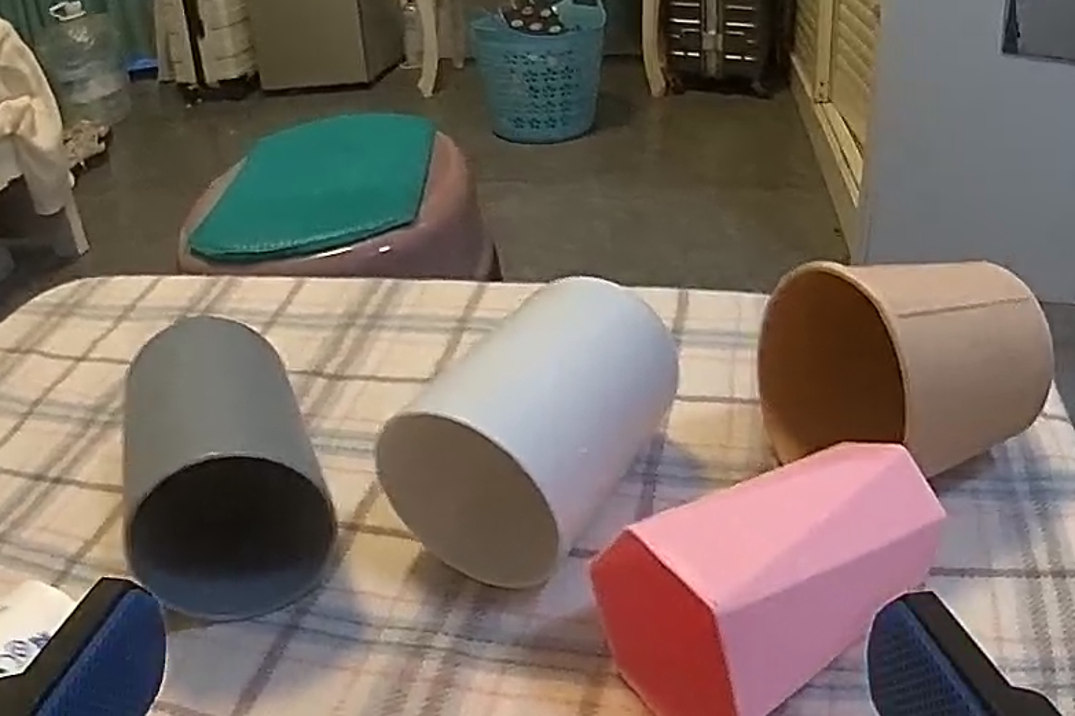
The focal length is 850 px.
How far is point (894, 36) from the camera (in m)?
1.16
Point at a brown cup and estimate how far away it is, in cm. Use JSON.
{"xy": [936, 360], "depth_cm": 25.0}
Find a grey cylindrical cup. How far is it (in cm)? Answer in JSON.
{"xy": [227, 503], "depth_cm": 30.2}
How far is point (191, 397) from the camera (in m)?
0.27
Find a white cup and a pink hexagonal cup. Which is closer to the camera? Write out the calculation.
White cup: pixel (502, 461), depth ≈ 24.6 cm
Pink hexagonal cup: pixel (730, 597), depth ≈ 19.3 cm
Depths: 19.3 < 24.6
Closer: pink hexagonal cup
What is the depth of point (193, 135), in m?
2.47
